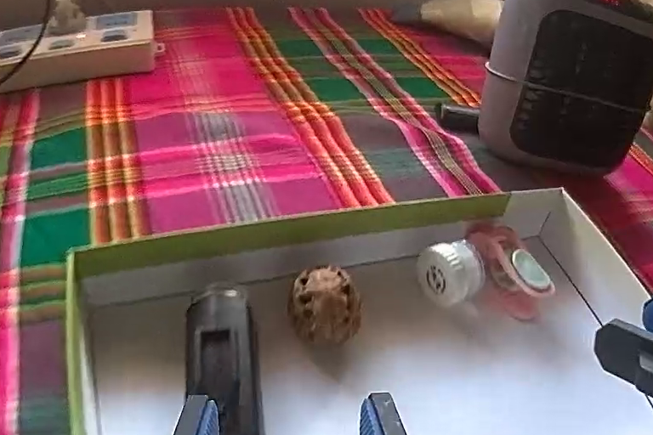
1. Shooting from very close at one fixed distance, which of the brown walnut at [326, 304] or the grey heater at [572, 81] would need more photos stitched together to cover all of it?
The grey heater
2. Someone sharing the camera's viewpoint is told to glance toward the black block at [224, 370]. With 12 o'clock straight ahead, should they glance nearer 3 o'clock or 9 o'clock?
9 o'clock
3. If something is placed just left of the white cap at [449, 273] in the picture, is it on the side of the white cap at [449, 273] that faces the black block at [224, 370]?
Yes
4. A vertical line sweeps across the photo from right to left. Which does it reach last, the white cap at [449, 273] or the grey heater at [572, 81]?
The white cap
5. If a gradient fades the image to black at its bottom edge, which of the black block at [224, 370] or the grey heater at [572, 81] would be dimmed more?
The black block
